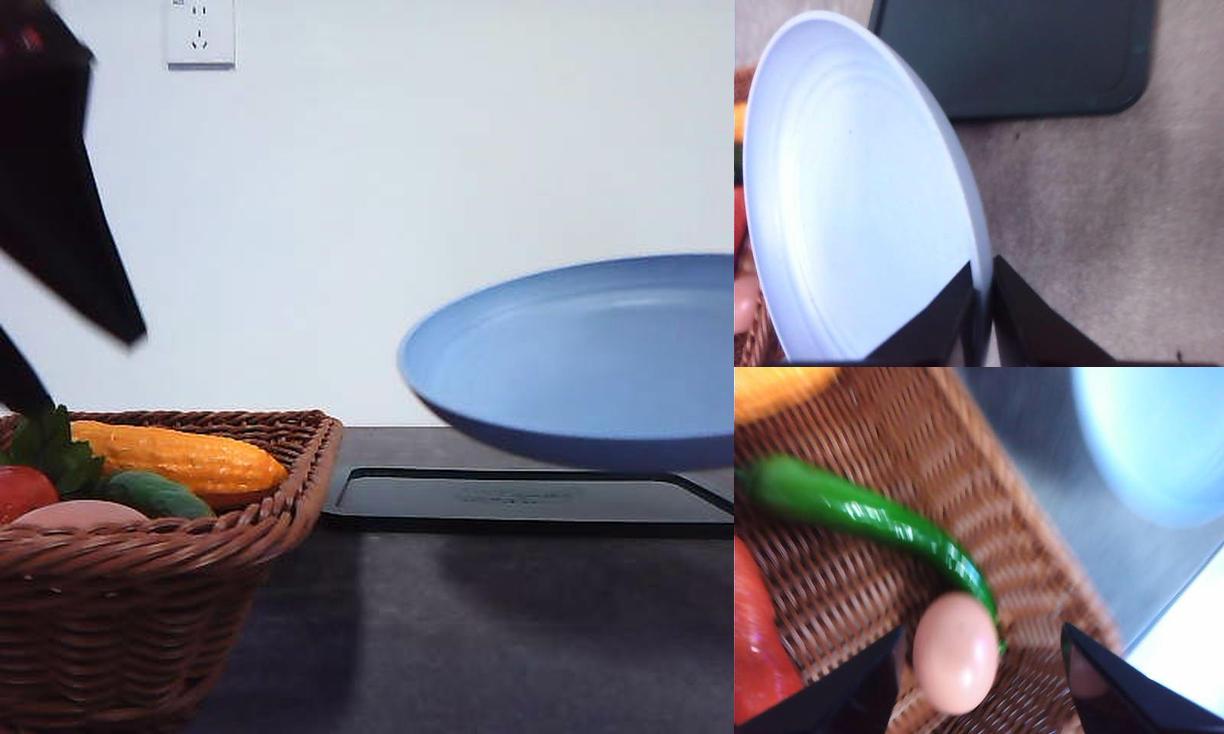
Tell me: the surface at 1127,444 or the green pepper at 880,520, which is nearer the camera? The green pepper at 880,520
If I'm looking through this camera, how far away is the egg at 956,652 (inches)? 6.5 inches
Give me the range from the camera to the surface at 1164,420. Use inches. 13.7 inches
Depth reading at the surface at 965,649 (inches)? 6.6 inches
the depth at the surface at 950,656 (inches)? 6.5 inches
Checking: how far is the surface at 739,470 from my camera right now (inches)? 6.2 inches
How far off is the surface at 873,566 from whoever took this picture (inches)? 7.8 inches
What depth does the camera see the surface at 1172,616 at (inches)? 12.3 inches
